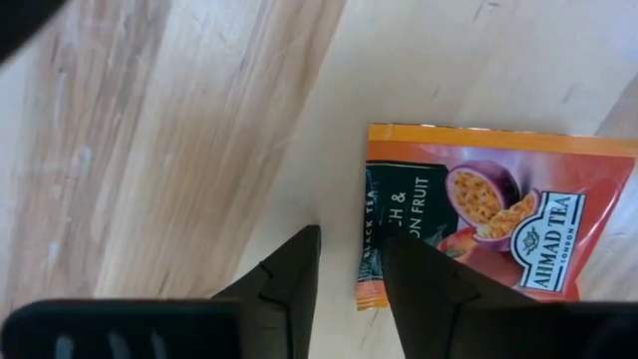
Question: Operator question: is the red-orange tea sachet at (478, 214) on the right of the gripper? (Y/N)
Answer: Y

